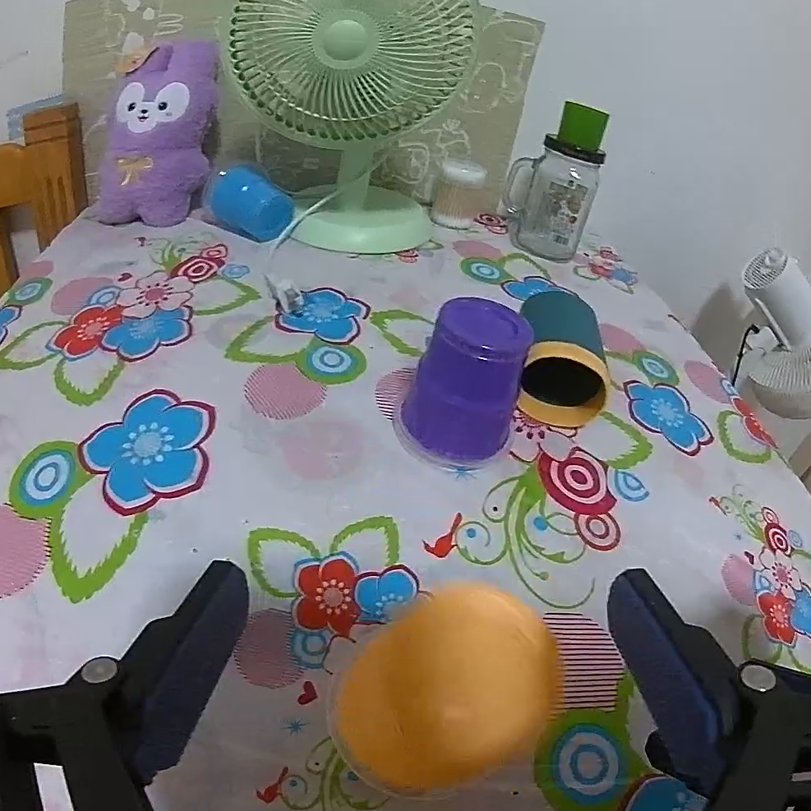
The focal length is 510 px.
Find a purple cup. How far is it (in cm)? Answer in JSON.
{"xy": [457, 413], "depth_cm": 27.1}
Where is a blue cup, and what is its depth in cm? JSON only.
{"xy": [242, 198], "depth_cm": 44.0}
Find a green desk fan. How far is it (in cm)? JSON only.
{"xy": [352, 27], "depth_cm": 29.2}
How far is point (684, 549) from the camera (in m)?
0.277
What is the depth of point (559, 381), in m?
0.366
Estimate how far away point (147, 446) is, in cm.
26.3
